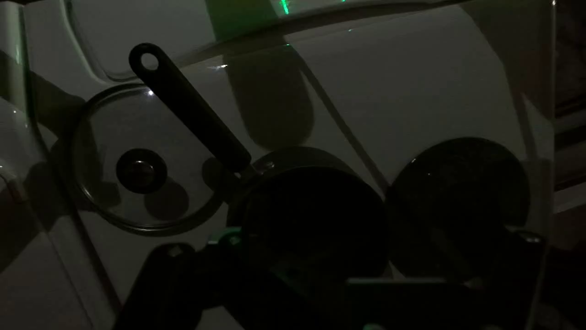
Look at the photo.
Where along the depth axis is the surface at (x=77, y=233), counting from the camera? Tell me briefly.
The surface at (x=77, y=233) sits 17.4 in from the camera.
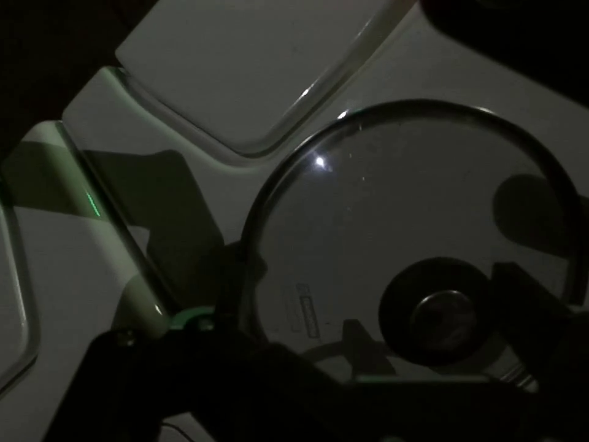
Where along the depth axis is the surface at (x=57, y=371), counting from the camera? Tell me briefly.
The surface at (x=57, y=371) sits 11.3 in from the camera.
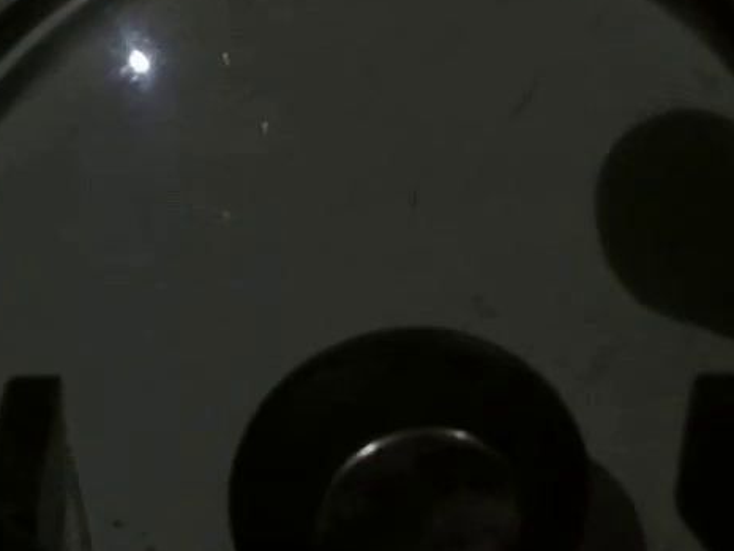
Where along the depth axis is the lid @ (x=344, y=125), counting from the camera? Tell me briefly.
The lid @ (x=344, y=125) sits 8.5 in from the camera.
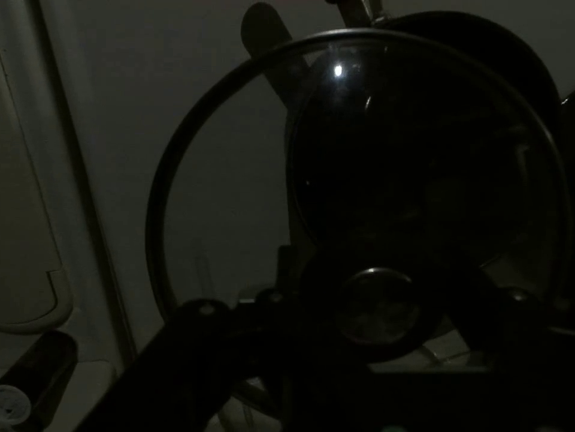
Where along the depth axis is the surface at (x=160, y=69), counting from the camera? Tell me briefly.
The surface at (x=160, y=69) sits 14.7 in from the camera.
